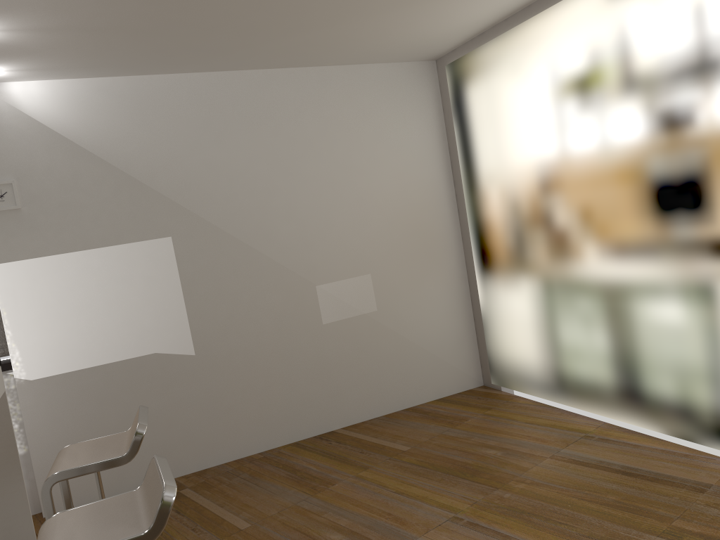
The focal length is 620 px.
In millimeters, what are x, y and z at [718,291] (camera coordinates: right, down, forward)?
(1815, 108, 3152)

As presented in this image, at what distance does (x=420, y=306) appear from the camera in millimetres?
5081

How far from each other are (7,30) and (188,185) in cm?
149

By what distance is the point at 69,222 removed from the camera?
4.04 m

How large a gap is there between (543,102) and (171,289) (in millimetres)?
2782

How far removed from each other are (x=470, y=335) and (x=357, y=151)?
1.81 m

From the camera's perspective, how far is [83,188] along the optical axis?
13.4 ft

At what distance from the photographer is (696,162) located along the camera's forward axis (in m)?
3.14

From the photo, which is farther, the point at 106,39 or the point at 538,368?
the point at 538,368

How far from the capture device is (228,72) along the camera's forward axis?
4443mm

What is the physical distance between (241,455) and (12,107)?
9.09 ft

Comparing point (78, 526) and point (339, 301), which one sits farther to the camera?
point (339, 301)

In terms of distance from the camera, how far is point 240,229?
4.49 m

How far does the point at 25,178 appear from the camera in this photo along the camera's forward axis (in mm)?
3940

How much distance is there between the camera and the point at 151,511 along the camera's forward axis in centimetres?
192

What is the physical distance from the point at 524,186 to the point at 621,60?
113cm

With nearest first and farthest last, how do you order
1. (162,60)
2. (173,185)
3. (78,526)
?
(78,526) → (162,60) → (173,185)

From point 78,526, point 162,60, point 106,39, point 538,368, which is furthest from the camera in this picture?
point 538,368

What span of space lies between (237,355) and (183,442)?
0.69 metres

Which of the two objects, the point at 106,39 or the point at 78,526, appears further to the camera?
the point at 106,39

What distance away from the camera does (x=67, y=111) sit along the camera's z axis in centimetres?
403

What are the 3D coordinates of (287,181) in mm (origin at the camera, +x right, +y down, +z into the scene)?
(-540, -655, 4626)

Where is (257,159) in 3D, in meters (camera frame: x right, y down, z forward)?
(-0.74, -0.80, 4.53)
